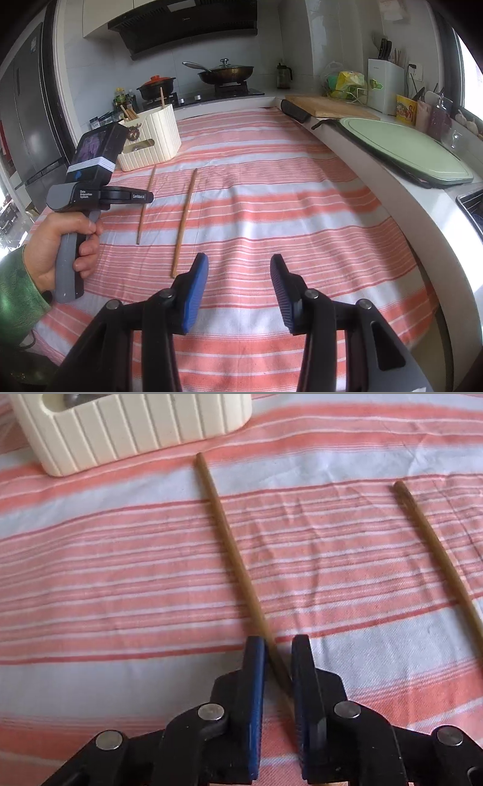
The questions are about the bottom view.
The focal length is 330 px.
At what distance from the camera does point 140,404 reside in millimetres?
168

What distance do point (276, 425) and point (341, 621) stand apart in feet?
0.459

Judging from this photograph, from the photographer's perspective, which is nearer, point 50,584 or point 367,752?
point 367,752

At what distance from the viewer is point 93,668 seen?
13.1 centimetres

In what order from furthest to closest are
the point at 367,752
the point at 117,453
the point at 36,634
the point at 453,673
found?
the point at 117,453 > the point at 36,634 > the point at 453,673 > the point at 367,752

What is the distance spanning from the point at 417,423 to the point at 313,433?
8.2cm

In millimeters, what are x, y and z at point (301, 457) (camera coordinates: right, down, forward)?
(34, -77, 181)

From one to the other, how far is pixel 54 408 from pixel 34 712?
0.550 ft

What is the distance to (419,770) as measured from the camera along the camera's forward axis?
6.5 centimetres

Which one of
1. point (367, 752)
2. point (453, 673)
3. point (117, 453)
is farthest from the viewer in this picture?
point (117, 453)

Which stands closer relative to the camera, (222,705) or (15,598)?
(222,705)

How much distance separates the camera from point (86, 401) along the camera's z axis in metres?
0.158

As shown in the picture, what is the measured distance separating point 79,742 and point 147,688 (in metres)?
0.039

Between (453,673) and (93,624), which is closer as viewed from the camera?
(453,673)

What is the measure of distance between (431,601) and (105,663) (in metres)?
0.144

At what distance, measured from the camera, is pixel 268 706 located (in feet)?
0.387

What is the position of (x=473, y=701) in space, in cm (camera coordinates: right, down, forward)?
(9.2, 4.8, 10.6)

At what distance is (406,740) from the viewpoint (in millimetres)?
73

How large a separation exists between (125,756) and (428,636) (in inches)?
4.73

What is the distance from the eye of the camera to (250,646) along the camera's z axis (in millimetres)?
114

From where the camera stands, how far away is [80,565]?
0.158 metres

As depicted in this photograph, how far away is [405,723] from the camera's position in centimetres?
10.7

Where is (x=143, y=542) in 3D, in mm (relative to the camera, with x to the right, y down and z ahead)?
(-49, -23, 160)
